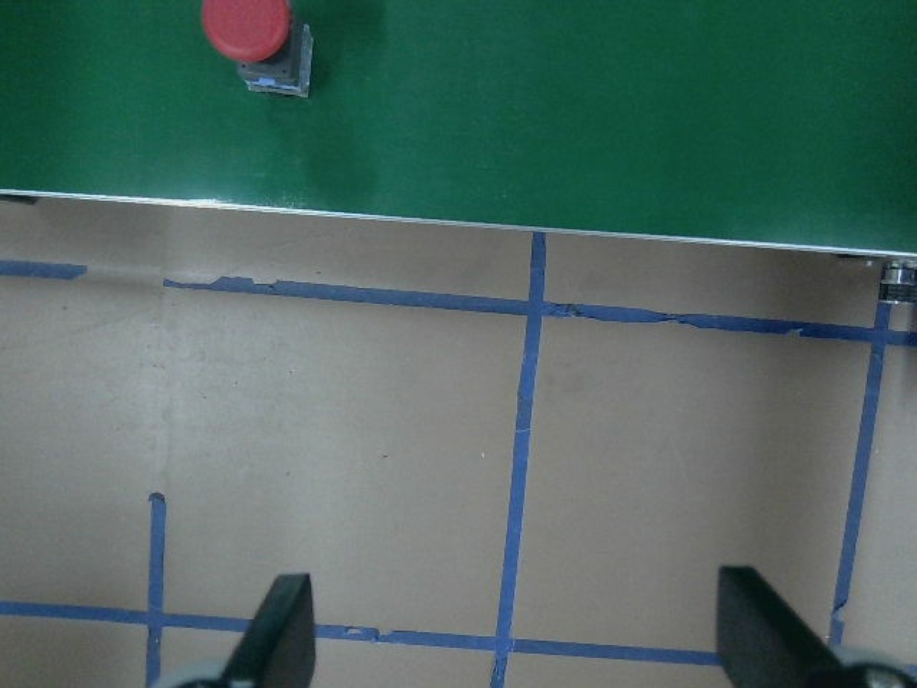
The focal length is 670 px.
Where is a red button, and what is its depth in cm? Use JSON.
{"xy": [247, 29], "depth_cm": 30.0}
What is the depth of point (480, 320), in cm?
45.0
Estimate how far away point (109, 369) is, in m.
0.451
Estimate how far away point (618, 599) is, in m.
0.471
